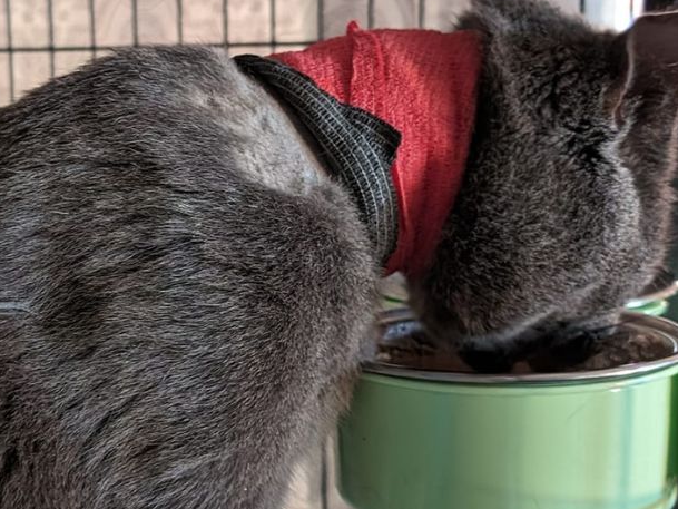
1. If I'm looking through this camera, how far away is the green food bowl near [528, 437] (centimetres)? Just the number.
65.4
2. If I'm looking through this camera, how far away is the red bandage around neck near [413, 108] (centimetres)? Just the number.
67.2
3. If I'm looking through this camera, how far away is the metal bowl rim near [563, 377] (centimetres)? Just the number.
65.0
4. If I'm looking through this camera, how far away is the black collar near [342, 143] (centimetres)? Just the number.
65.5
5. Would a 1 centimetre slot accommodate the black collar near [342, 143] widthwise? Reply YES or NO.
NO
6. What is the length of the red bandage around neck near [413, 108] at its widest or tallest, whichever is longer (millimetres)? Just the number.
88
